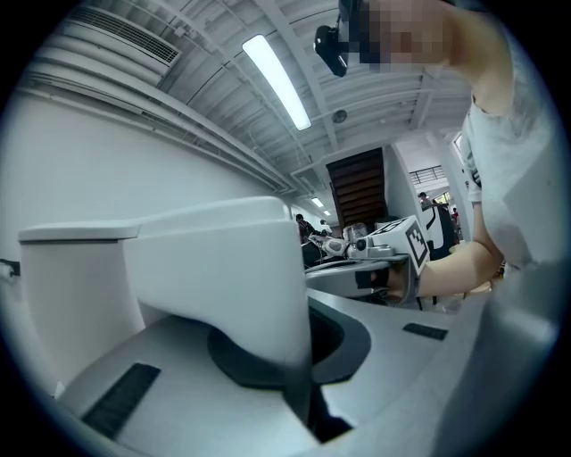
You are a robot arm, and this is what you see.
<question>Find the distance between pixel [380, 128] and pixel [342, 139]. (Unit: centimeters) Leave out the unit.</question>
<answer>73.0</answer>
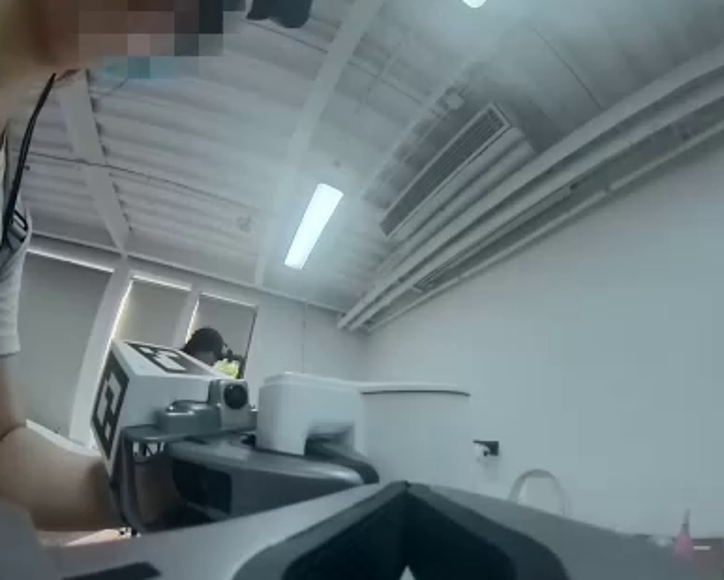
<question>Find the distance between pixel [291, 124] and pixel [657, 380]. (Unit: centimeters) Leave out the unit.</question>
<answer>240.1</answer>
